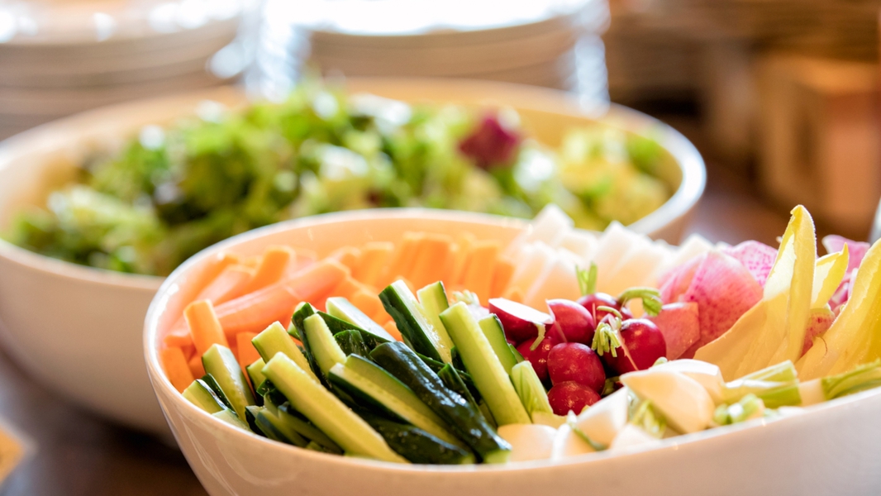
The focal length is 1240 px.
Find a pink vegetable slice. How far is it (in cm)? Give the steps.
Location: (721, 294)
Endpoints: (692, 353), (733, 257)
Size in pixels = sqrt((733 - 692)^2 + (353 - 257)^2) = 104 px
True size ≈ 4.8 cm
Distance = focal length * true size / size in pixels = 1240 * 4.8 / 104 = 57.2 cm
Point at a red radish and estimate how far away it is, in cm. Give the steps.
Location: (576, 365)
Endpoints: (548, 354), (604, 377)
Size in pixels = sqrt((604 - 548)^2 + (377 - 354)^2) = 61 px
True size ≈ 2.6 cm
Distance = focal length * true size / size in pixels = 1240 * 2.6 / 61 = 52.9 cm
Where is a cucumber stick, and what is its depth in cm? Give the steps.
Location: (327, 411)
Endpoints: (267, 363), (406, 461)
Size in pixels = sqrt((406 - 267)^2 + (461 - 363)^2) = 170 px
True size ≈ 6.9 cm
Distance = focal length * true size / size in pixels = 1240 * 6.9 / 170 = 50.3 cm
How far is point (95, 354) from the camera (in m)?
0.748
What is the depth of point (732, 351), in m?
0.554
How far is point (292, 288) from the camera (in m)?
0.631
